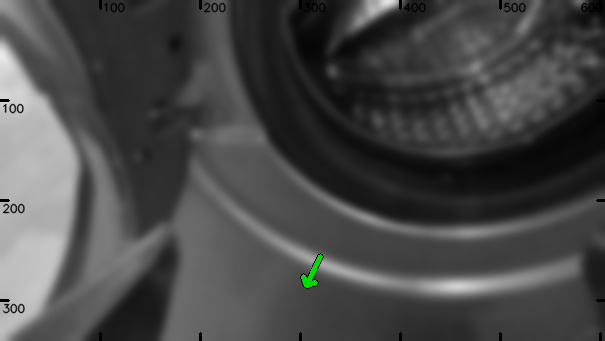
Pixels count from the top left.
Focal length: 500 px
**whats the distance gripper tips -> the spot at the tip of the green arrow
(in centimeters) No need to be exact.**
40 cm

